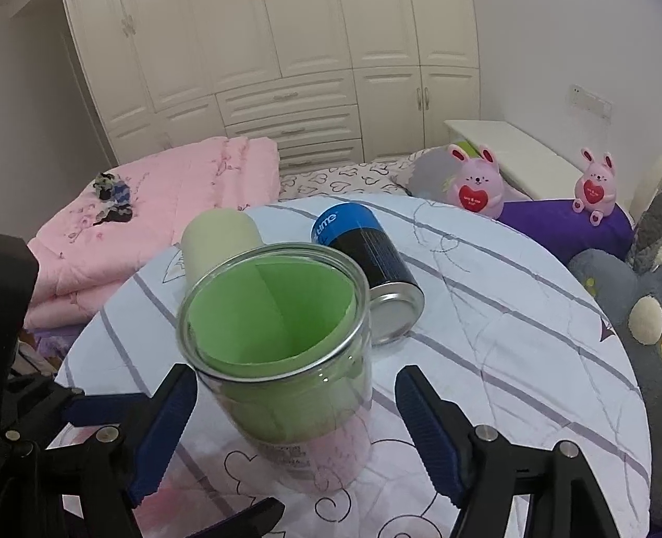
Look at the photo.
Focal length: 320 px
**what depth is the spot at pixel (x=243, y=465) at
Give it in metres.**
Its depth is about 0.171 metres.

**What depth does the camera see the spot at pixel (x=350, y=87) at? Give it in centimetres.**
159.9 centimetres.

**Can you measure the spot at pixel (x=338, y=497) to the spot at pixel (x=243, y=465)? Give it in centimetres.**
Close to 6.4 centimetres.

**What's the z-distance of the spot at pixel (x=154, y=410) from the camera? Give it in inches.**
Looks like 2.9 inches.

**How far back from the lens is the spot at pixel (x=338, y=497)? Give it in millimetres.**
152 millimetres or so.

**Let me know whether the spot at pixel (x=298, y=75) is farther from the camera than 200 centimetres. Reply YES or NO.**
NO

